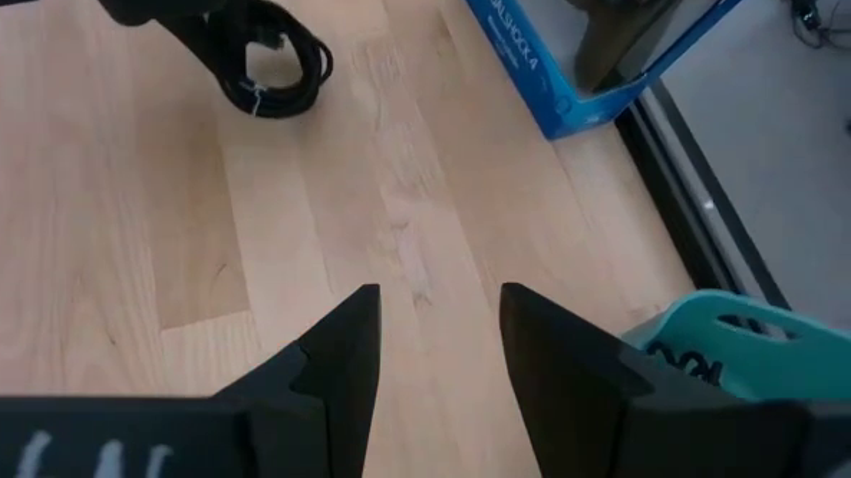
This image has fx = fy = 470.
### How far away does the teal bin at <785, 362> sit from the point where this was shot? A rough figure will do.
27 cm

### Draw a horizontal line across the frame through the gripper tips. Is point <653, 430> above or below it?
below

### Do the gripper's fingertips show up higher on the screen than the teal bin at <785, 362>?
yes

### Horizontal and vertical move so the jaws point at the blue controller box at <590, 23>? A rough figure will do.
right: 11 cm and up: 7 cm

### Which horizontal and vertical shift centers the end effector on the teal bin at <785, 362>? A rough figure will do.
right: 22 cm and down: 11 cm

